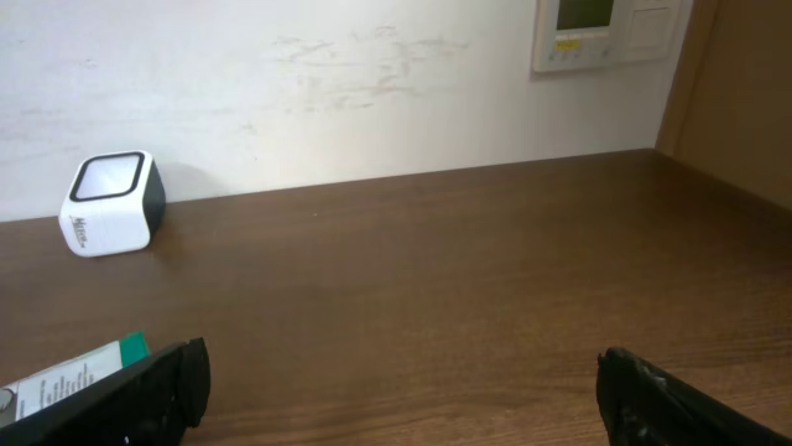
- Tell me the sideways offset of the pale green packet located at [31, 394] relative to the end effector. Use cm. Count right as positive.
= -25.7
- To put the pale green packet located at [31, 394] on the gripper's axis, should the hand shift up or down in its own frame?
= down
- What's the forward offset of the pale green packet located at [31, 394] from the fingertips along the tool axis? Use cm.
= 13.3
